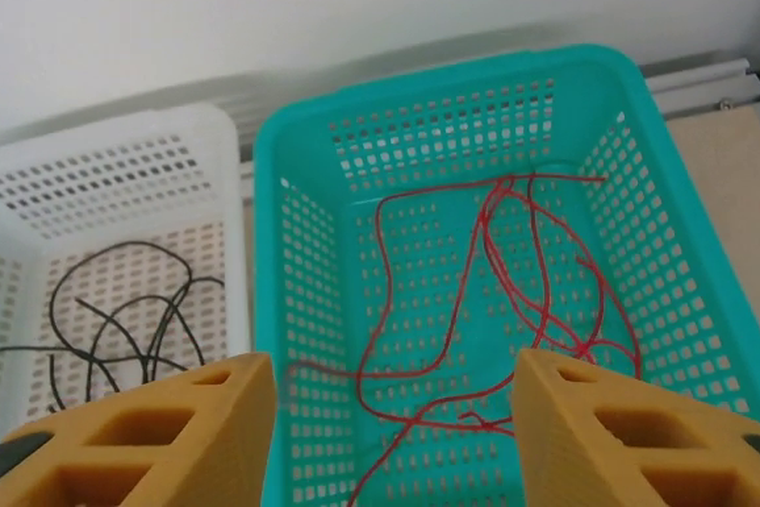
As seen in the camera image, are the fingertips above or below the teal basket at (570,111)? Below
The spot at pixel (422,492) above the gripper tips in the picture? No
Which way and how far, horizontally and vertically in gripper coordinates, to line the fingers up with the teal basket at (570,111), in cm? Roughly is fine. Right: 13 centimeters, down: 5 centimeters
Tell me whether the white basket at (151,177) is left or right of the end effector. Left
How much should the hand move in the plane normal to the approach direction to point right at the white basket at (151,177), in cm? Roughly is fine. Left: 20 centimeters, down: 11 centimeters
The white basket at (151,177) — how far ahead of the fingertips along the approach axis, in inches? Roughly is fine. 12 inches
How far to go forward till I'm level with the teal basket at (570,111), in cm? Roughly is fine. 30 centimeters
